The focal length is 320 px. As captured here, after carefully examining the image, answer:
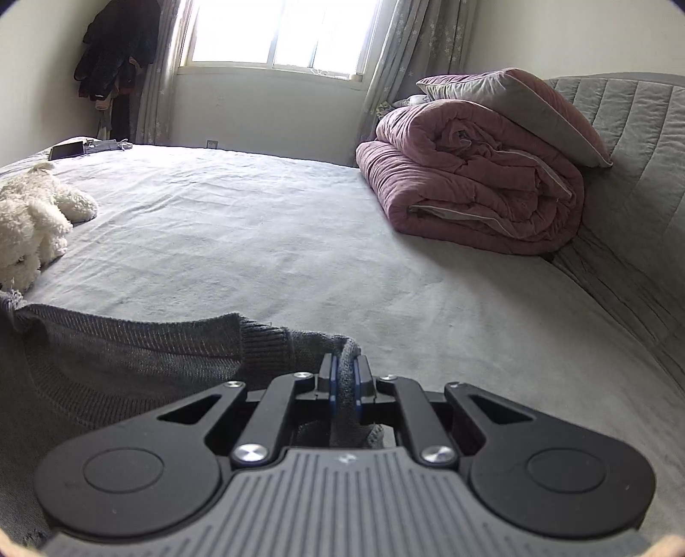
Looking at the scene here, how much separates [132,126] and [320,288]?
97.26 inches

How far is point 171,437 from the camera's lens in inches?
2.17

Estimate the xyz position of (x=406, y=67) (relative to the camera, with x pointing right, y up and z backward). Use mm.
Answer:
(413, 1452, -1756)

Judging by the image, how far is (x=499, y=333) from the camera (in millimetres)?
378

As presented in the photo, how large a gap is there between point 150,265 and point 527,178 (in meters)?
0.744

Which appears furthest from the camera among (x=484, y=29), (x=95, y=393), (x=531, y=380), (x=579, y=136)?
(x=484, y=29)

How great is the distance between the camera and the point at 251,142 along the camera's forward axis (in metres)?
2.107

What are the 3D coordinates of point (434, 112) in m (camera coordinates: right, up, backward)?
(0.191, 0.364, -0.590)

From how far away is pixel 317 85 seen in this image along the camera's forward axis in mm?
1946

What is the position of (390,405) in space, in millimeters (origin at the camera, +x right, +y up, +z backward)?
(14, -38, -95)

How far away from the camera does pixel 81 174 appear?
0.654m

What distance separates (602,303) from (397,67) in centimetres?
194.3

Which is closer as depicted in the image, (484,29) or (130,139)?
(484,29)

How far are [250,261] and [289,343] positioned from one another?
279 millimetres

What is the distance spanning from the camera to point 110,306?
0.883ft

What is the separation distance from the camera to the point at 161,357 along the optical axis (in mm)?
139

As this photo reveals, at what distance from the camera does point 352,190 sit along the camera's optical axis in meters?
0.872

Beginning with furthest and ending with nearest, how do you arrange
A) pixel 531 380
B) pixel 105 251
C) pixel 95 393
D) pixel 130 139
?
pixel 130 139, pixel 105 251, pixel 531 380, pixel 95 393

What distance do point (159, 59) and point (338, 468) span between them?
2.614 m

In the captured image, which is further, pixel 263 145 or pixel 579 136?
pixel 263 145

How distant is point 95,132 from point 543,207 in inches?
110.79

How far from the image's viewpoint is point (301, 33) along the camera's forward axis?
1846 mm

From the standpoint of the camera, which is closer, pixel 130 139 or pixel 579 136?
pixel 579 136
